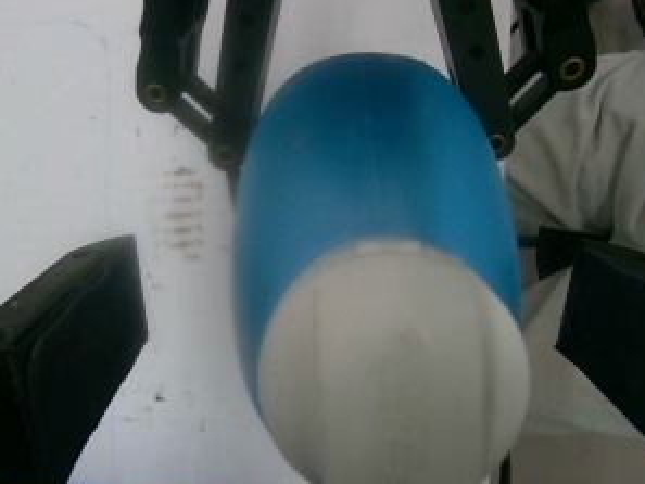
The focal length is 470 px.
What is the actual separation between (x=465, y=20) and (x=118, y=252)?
0.268ft

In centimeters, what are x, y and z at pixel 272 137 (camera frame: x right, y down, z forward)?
(-0.9, -1.8, 8.2)

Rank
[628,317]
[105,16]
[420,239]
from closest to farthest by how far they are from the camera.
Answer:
1. [420,239]
2. [628,317]
3. [105,16]

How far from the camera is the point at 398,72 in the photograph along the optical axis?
0.293ft

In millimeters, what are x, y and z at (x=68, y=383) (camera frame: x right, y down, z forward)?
(-43, 24, 79)

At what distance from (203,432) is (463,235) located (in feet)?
1.174

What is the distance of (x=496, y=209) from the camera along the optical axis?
0.073 meters

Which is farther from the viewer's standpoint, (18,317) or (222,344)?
(222,344)

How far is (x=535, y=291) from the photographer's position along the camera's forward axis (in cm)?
53.3

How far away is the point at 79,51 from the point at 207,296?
0.709 feet

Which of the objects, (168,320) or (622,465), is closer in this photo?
(168,320)

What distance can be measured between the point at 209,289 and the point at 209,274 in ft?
0.039

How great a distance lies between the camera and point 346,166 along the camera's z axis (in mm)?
76

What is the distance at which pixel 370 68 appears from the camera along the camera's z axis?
0.295 ft

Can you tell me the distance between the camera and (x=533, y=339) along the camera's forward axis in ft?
1.601

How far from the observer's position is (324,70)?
0.301 ft

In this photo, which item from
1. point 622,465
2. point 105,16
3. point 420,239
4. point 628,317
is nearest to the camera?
point 420,239

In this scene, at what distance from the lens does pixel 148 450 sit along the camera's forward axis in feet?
1.223

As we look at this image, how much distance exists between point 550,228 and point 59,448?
57.4 centimetres

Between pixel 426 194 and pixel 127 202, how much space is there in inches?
13.51

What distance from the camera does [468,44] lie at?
0.091 m

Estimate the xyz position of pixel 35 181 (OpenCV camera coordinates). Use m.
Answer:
(-0.230, -0.049, 0.368)

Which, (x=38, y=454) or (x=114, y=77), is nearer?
(x=38, y=454)
